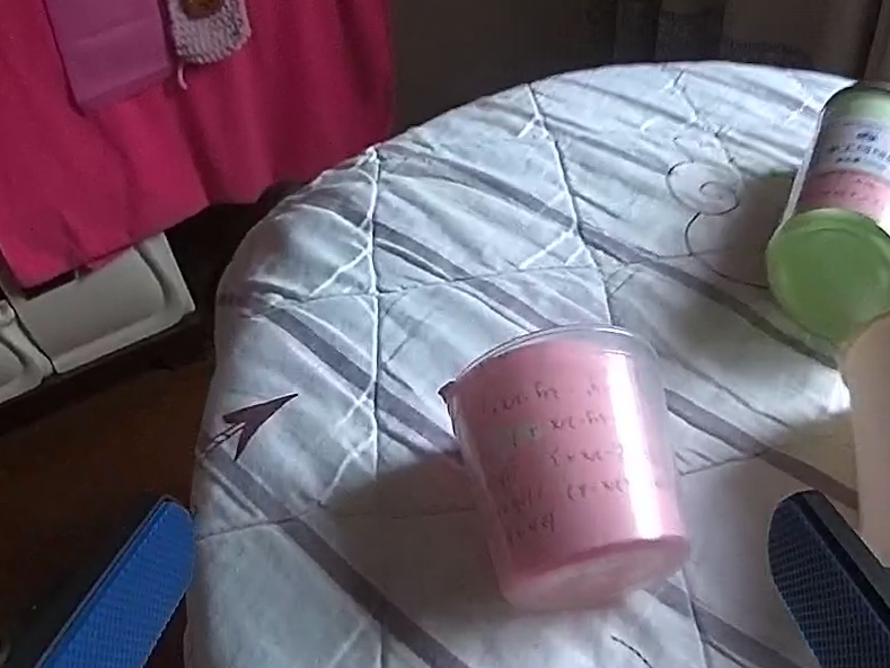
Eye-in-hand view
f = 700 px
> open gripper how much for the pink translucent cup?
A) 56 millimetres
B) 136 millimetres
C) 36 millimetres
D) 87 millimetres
A
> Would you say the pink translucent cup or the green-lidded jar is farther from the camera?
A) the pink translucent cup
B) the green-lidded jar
B
